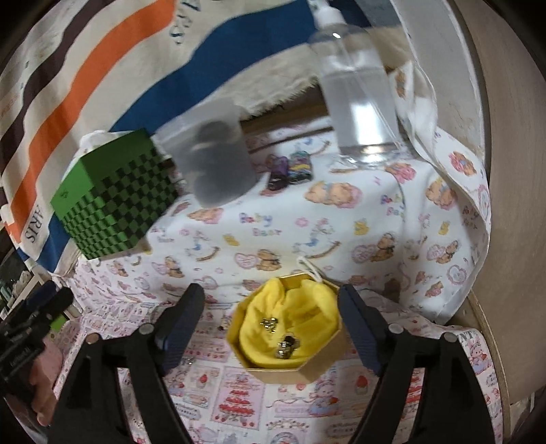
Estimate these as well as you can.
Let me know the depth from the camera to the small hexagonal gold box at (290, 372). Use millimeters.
143 mm.
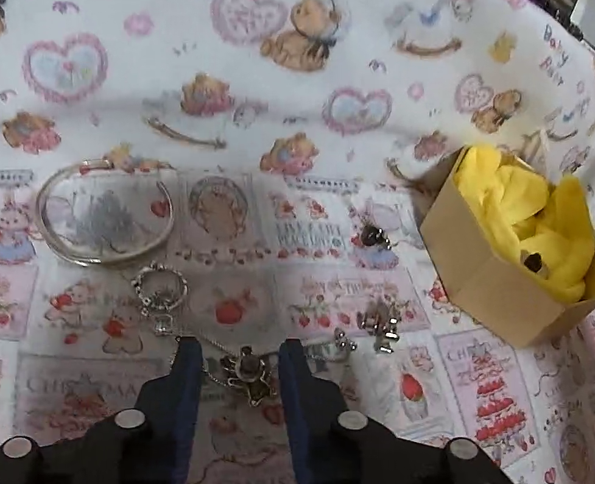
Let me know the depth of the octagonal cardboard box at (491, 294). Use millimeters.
168 mm.
